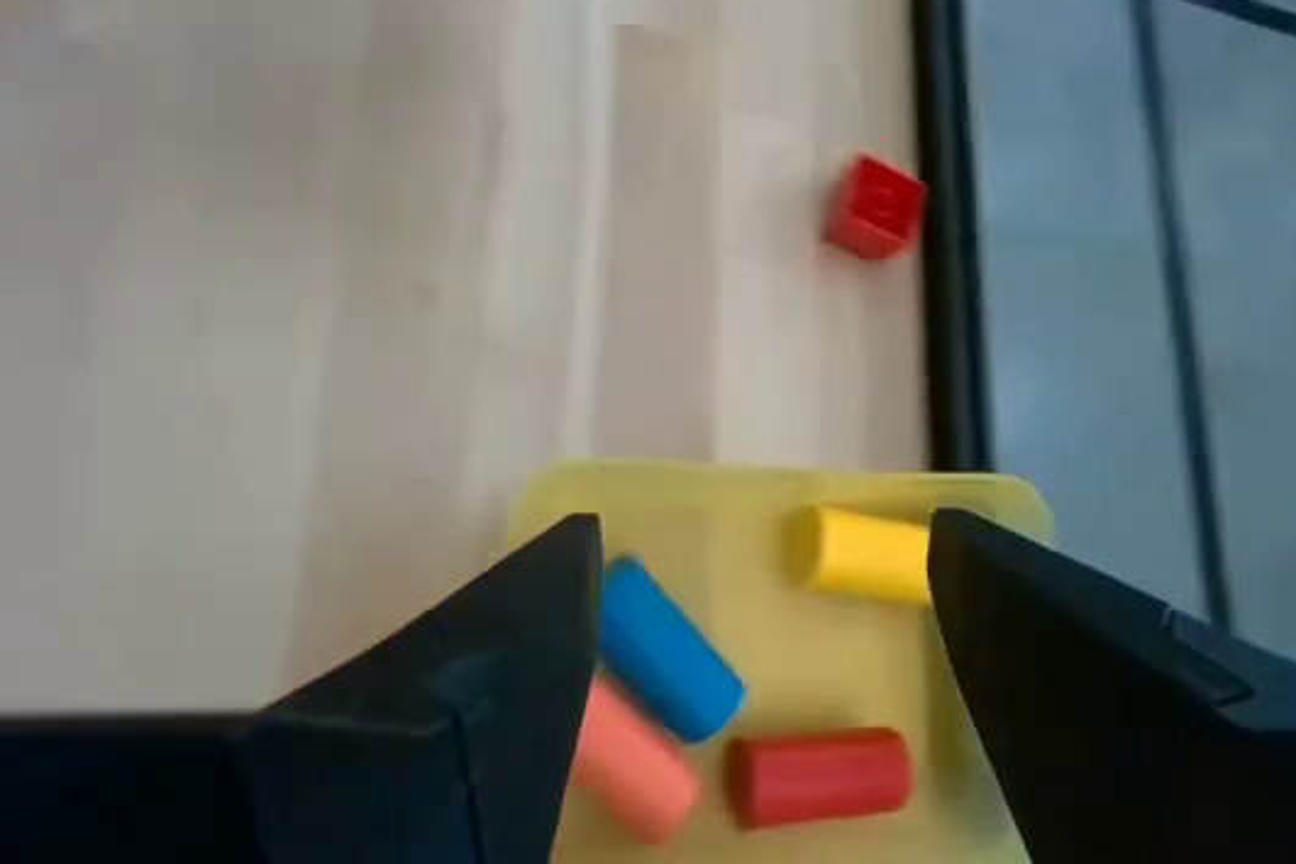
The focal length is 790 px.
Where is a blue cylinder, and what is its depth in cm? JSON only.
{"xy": [669, 667], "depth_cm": 25.0}
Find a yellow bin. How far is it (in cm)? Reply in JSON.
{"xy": [838, 660], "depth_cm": 30.8}
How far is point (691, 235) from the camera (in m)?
0.323
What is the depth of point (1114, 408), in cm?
151.5
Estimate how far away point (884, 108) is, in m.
0.369
